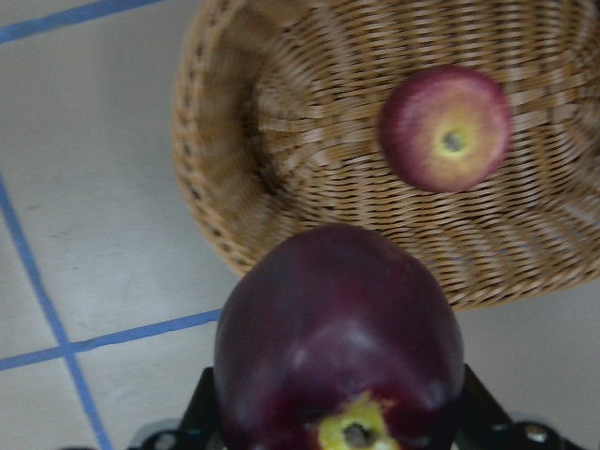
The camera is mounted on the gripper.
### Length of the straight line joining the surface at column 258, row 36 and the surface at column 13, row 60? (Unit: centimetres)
17.2 centimetres

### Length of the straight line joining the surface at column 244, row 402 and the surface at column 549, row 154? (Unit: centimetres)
29.6 centimetres

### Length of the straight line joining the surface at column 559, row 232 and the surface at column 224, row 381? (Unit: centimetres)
27.5 centimetres

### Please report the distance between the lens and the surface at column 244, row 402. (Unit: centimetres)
11.6 centimetres

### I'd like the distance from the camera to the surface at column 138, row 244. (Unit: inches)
13.2 inches

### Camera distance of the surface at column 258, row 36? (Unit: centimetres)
27.0 centimetres

